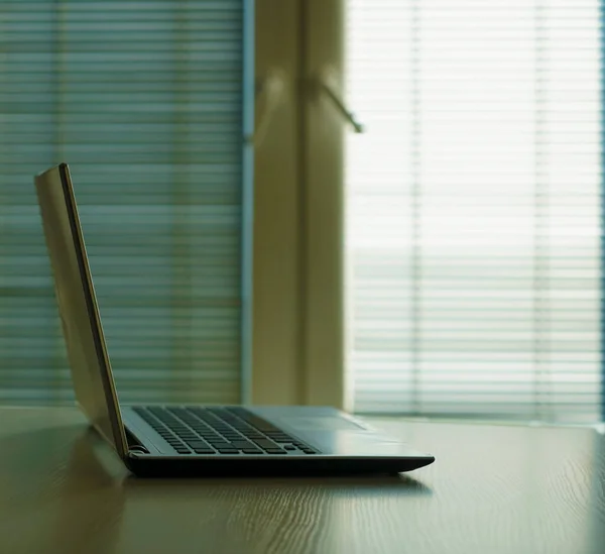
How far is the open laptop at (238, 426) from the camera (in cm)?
81.0
